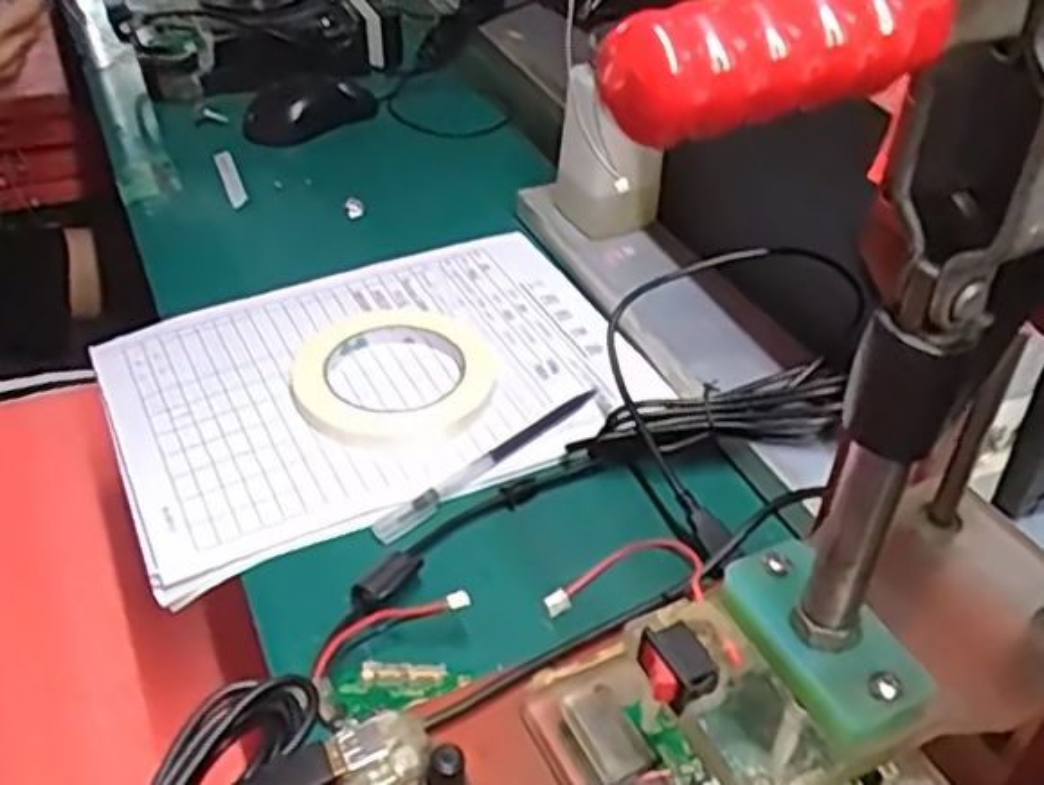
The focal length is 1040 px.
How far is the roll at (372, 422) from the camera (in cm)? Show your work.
Opposite edges: (289, 384), (497, 369)
Real size across the line of sight ≈ 12.0 cm
Apparent size = √((497 - 289)² + (384 - 369)²) = 209 px
Distance from the camera = focal length × real size / apparent size = 1040 × 12.0 / 209 = 59.7 cm
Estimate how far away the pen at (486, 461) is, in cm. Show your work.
Opposite edges: (376, 538), (596, 390)
Real size across the line of sight ≈ 14.3 cm
Apparent size = √((596 - 376)² + (538 - 390)²) = 265 px
Distance from the camera = focal length × real size / apparent size = 1040 × 14.3 / 265 = 56.1 cm
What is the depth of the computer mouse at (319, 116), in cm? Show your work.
Opposite edges: (242, 129), (373, 93)
Real size across the line of sight ≈ 11.5 cm
Apparent size = √((373 - 242)² + (129 - 93)²) = 136 px
Distance from the camera = focal length × real size / apparent size = 1040 × 11.5 / 136 = 87.9 cm
